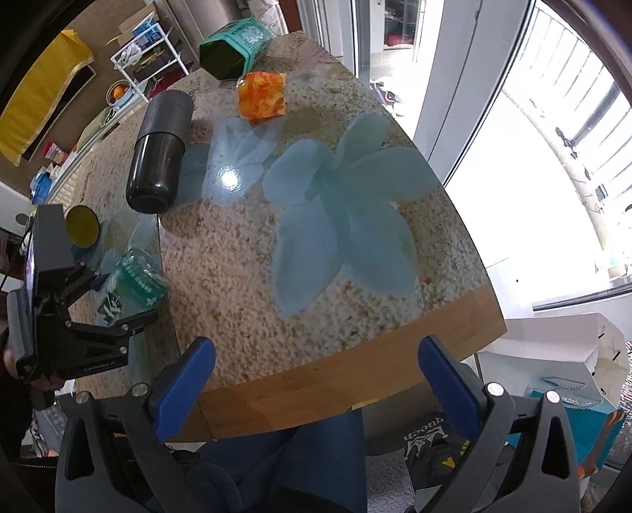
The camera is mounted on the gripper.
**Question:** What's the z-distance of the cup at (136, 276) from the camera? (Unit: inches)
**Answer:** 7.2 in.

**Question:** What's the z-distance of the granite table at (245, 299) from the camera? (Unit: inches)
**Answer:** 8.6 in.

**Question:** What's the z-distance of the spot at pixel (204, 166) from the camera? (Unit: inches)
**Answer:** 10.4 in.

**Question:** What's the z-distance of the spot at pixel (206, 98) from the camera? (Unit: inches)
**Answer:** 11.9 in.

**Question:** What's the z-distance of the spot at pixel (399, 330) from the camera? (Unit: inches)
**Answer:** 7.7 in.

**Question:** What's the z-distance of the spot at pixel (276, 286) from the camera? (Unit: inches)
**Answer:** 8.6 in.

